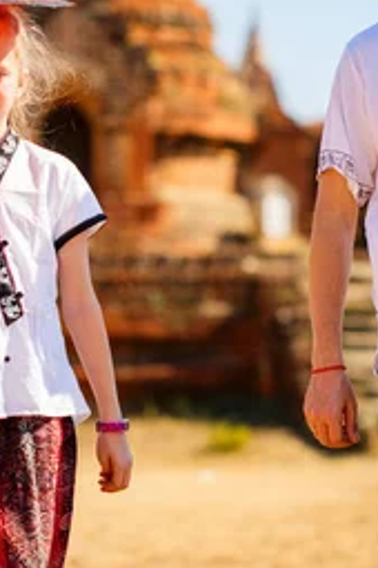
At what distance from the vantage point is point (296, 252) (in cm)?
1790

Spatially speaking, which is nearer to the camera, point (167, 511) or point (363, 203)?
point (363, 203)

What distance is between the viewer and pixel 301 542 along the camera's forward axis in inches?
397

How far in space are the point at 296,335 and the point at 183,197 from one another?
4166 millimetres

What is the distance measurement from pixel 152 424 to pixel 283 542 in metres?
6.49

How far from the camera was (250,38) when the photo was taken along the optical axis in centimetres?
4187

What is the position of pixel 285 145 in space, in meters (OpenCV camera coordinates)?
(1.66, -2.36, 35.61)

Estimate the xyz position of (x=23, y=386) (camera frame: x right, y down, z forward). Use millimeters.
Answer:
(-340, 210, 4291)

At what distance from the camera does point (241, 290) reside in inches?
692

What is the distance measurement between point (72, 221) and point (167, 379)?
12924mm

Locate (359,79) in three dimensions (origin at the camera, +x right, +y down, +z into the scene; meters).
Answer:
(0.37, -0.44, 4.49)

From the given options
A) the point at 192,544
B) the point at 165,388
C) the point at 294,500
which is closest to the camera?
the point at 192,544

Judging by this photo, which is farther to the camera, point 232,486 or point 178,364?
point 178,364

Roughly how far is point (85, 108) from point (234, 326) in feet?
12.2

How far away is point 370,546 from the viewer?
32.4 ft

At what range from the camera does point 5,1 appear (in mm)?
4325

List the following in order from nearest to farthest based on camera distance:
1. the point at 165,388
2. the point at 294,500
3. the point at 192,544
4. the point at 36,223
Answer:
the point at 36,223, the point at 192,544, the point at 294,500, the point at 165,388

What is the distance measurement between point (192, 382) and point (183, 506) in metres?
5.65

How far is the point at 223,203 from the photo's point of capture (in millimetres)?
20734

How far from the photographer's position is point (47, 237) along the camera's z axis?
443cm

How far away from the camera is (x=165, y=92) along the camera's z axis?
20299 mm

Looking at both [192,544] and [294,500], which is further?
[294,500]

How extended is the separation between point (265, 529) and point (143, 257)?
706 cm
